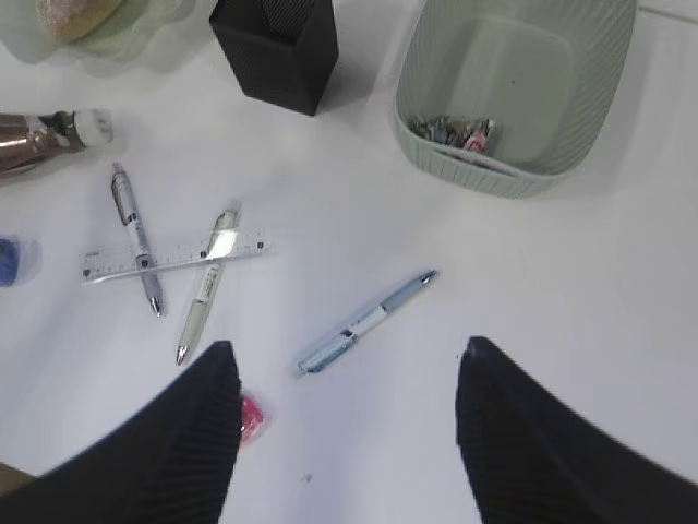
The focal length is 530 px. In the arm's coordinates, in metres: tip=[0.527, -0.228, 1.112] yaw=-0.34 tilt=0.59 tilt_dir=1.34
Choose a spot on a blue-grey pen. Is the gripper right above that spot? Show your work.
Blue-grey pen: pixel (347, 337)
Where the gripper would land: (368, 335)
Offset right in the image ≈ -0.016 m
Offset up in the image ≈ -0.002 m
Image right, in the arm's axes = (cos(yaw), sin(yaw)) = (cos(-0.34), sin(-0.34)) = (0.943, -0.333)
Image up, in the arm's axes = (-sin(yaw), cos(yaw)) = (0.333, 0.943)
Move = offset right × image right + offset up × image up = -0.016 × (0.943, -0.333) + (-0.002) × (0.333, 0.943) = (-0.016, 0.003) m
Target = tip + move = (0.527, -0.228) + (-0.016, 0.003) = (0.511, -0.225) m
Length of the move = √((-0.016)² + 0.003²) = 0.016 m
Lined up (within 0.02 m)? 0.016 < 0.02, so yes
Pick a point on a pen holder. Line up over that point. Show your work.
Pen holder: pixel (277, 43)
Where the gripper would land: (368, 335)
Offset right in the image ≈ -0.062 m
Offset up in the image ≈ 0.216 m
Image right, in the arm's axes = (cos(yaw), sin(yaw)) = (cos(-0.34), sin(-0.34)) = (0.943, -0.333)
Image up, in the arm's axes = (-sin(yaw), cos(yaw)) = (0.333, 0.943)
Move = offset right × image right + offset up × image up = -0.062 × (0.943, -0.333) + 0.216 × (0.333, 0.943) = (0.013, 0.224) m
Target = tip + move = (0.527, -0.228) + (0.013, 0.224) = (0.540, -0.004) m
Length of the move = √(0.013² + 0.224²) = 0.224 m
Lined up before moving (within 0.02 m)? 0.224 ≥ 0.02, so no
